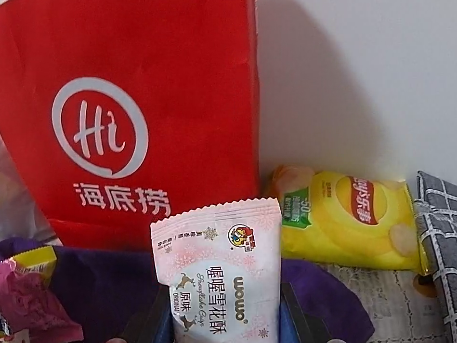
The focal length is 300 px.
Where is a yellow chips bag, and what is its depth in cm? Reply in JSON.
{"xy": [336, 218], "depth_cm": 27.0}
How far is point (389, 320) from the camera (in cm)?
23.3
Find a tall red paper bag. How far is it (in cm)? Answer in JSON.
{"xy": [117, 75], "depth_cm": 16.0}
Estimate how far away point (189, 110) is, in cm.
17.2
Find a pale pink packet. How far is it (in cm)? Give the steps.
Location: (216, 256)
Edges: (170, 298), (279, 294)
Size in the image = √((279 − 170)² + (298 − 294)²) = 109 px
Actual size ≈ 3.9 cm
Distance = focal length × actual size ÷ size in the image = 300 × 3.9 ÷ 109 = 10.7 cm
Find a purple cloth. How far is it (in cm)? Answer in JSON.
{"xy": [101, 288], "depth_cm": 27.1}
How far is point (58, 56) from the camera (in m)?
0.152
